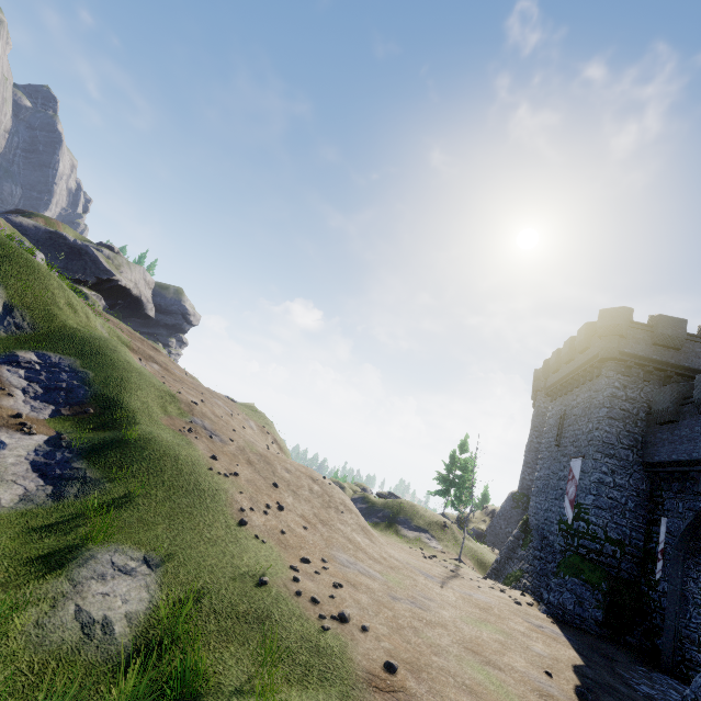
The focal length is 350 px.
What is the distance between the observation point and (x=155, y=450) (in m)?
12.7

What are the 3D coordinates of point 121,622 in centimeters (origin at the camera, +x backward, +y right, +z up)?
(-666, -436, -518)

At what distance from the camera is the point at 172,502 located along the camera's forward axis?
424 inches

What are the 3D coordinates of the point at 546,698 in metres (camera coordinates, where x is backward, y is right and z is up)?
(-8.25, 4.63, -8.22)

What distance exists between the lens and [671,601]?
14784 mm

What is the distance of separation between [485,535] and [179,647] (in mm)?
45748

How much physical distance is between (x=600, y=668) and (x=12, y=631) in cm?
1639

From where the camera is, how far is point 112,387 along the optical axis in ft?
52.8

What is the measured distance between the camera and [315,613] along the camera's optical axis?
8.27 metres

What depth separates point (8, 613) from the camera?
5967 millimetres

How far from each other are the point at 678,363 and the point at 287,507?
22.5m

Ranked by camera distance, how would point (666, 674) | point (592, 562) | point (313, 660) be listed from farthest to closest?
point (592, 562)
point (666, 674)
point (313, 660)

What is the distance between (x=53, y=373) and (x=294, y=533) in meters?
12.8

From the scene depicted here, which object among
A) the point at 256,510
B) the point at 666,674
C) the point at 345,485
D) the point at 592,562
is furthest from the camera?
the point at 345,485

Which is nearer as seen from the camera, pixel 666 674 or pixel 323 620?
pixel 323 620

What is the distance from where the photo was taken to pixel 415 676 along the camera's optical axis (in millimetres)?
7103

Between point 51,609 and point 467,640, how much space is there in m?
10.2

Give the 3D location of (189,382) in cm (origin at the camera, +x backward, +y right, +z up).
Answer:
(-2681, -1234, -247)

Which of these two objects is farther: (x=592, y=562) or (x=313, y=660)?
(x=592, y=562)

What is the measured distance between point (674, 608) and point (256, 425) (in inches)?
960

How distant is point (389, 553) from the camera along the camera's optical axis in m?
16.8

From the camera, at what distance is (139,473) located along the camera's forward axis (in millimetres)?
11392

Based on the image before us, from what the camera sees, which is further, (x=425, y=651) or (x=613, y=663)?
(x=613, y=663)
